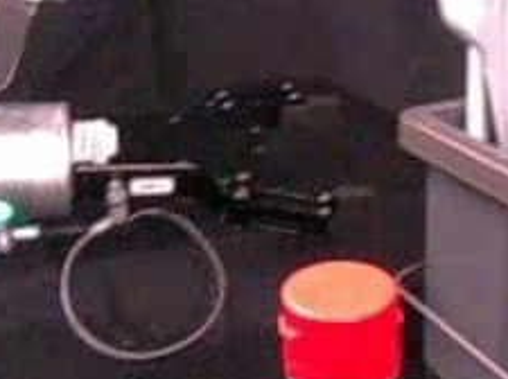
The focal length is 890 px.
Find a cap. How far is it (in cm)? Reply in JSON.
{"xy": [339, 323], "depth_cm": 20.6}
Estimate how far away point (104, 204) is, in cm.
44.6
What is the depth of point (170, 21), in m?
0.890
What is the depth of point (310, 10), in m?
0.949
